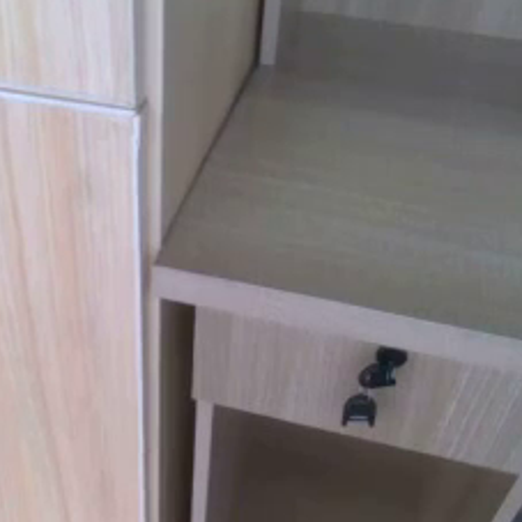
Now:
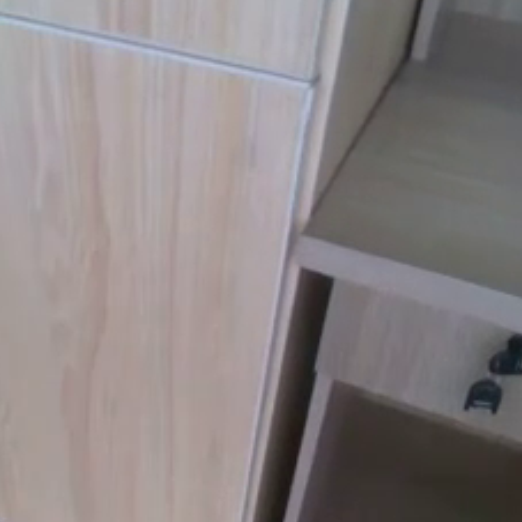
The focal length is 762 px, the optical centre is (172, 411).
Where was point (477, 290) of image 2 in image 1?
[336, 307]
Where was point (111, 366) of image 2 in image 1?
out of view
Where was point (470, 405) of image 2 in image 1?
[347, 420]
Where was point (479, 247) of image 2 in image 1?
[336, 260]
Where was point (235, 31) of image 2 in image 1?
[48, 62]
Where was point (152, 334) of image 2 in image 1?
[21, 377]
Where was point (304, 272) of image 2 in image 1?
[164, 302]
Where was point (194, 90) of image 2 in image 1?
[17, 126]
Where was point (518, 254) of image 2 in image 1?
[375, 263]
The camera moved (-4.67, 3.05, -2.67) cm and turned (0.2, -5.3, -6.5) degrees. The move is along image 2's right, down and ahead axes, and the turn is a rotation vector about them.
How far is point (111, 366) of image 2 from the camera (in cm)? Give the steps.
In image 1: out of view, so can't triangulate
Estimated depth ≈ 73.5 cm
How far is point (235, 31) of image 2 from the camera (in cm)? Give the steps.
In image 1: (48, 62)
Lens distortion: too large to triangulate
Estimated depth ≈ 46.3 cm
